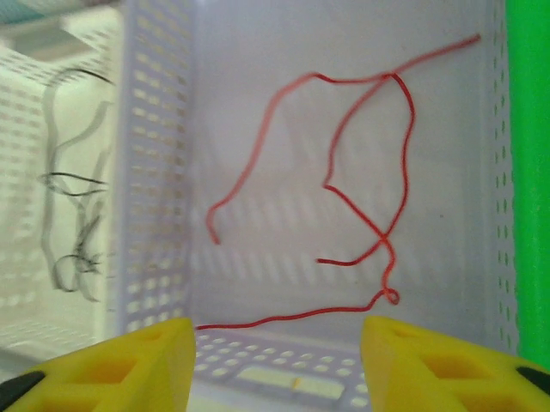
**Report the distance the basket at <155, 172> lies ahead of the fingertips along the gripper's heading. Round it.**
7 inches

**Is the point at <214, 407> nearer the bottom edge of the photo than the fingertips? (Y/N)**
Y

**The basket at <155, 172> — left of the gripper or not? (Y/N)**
Y

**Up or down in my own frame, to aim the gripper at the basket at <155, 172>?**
down

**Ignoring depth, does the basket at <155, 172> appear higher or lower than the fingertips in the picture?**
higher

